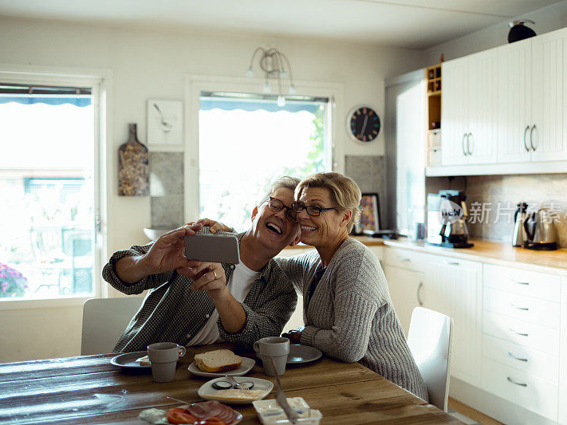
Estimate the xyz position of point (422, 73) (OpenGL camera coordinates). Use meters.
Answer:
(1.13, 1.13, -4.41)

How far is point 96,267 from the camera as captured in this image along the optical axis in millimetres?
4430

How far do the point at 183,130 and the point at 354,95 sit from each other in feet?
5.17

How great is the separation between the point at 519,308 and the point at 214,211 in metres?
2.57

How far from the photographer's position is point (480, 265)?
3355mm

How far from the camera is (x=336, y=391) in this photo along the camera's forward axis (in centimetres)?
140

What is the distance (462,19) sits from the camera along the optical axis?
4100 mm

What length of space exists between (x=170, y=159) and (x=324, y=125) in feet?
4.69

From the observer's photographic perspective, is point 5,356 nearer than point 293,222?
No

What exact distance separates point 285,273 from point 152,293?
0.52 m

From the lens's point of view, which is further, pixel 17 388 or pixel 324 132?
pixel 324 132

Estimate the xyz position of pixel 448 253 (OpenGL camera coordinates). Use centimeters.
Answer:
(110, -27, -363)

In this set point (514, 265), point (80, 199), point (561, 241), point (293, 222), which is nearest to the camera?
point (293, 222)

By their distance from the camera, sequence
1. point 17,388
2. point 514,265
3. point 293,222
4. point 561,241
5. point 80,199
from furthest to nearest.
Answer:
point 80,199, point 561,241, point 514,265, point 293,222, point 17,388

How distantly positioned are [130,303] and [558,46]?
2.78 metres

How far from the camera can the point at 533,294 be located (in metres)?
2.96

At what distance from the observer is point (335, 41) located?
15.7 ft

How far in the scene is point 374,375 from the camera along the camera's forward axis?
1529 mm

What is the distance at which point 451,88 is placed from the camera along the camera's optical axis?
13.4 ft

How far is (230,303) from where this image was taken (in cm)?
175

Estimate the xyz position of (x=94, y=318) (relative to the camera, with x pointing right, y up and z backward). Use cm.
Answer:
(-77, -43, -225)

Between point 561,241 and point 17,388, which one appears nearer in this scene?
point 17,388

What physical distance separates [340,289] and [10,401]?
3.12 feet
